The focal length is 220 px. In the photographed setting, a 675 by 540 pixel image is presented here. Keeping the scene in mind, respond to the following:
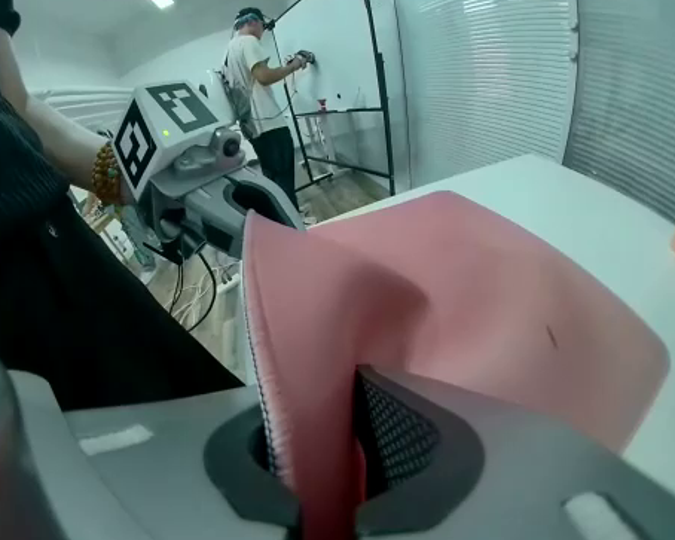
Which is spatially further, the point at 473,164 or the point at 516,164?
the point at 473,164

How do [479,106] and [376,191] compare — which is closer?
[479,106]

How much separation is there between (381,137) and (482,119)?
40.63 inches

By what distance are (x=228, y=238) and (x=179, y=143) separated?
8.1 cm

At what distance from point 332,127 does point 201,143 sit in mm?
2675

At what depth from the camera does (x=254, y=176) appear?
20.6 cm

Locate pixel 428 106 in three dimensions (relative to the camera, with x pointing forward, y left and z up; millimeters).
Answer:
(1080, -537, 981)

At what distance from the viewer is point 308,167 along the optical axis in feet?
8.194

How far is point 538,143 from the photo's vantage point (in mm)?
605

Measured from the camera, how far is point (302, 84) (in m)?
1.503

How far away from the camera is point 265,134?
1.246 m

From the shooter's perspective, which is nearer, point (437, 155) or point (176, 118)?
point (176, 118)

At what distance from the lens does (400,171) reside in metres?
1.683

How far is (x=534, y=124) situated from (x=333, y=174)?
2227 millimetres

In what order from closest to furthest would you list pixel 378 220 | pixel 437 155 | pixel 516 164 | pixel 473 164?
pixel 378 220
pixel 516 164
pixel 473 164
pixel 437 155

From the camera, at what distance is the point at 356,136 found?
205.8 cm

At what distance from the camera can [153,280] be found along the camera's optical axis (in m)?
1.863

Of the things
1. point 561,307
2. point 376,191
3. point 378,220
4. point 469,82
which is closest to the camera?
point 561,307

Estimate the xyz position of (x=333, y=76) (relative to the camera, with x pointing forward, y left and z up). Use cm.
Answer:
(119.9, 4.6, 128.6)

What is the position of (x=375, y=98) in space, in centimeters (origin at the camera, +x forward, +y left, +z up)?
(107.0, -20.5, 98.1)

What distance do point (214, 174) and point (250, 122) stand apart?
1377 mm

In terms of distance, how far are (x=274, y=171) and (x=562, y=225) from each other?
1484 millimetres

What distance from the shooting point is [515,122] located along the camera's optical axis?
0.658 m
